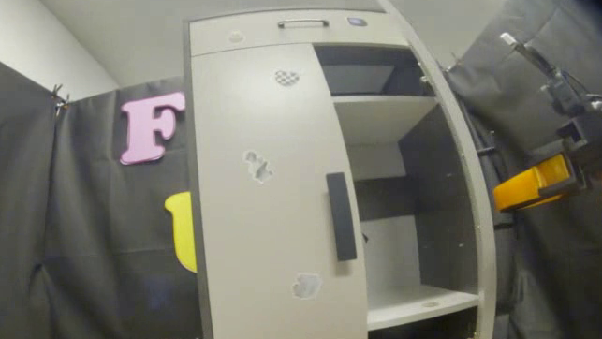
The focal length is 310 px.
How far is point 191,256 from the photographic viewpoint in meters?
0.947

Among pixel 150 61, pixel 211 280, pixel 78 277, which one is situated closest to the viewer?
pixel 211 280

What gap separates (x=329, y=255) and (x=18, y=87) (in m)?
1.338

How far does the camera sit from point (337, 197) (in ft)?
1.504

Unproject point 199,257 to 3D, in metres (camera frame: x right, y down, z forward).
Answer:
(-0.164, 0.164, 0.449)

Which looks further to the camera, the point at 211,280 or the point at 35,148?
the point at 35,148

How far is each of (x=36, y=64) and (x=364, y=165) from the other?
201.9cm

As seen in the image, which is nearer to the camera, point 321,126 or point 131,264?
point 321,126

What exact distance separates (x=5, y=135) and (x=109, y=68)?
2114mm

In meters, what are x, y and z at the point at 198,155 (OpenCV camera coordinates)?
(-0.177, -0.031, 0.507)

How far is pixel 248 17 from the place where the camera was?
64.1 centimetres

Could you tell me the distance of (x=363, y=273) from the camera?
45.9 cm

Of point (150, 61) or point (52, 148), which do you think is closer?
point (52, 148)

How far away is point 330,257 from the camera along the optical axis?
46.3cm

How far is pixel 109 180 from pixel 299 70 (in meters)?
0.886

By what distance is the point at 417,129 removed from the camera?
0.721 metres

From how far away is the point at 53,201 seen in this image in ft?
2.905

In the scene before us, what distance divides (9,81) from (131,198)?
2.638 ft

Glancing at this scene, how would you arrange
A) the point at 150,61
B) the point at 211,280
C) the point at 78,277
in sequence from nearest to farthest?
the point at 211,280 < the point at 78,277 < the point at 150,61

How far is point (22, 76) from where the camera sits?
2.666ft

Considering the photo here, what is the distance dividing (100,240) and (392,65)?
1158 millimetres

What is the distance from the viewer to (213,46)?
0.602 metres

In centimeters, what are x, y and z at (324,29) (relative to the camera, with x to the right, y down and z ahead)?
(7.6, -37.1, 63.3)
